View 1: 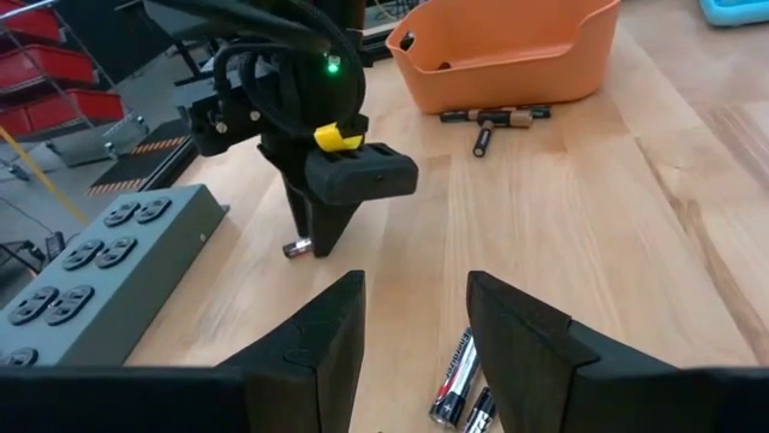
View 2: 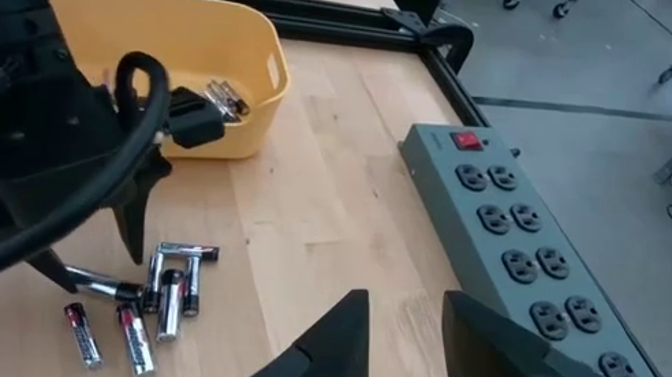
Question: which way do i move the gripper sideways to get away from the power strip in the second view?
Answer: left

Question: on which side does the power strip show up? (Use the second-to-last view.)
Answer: left

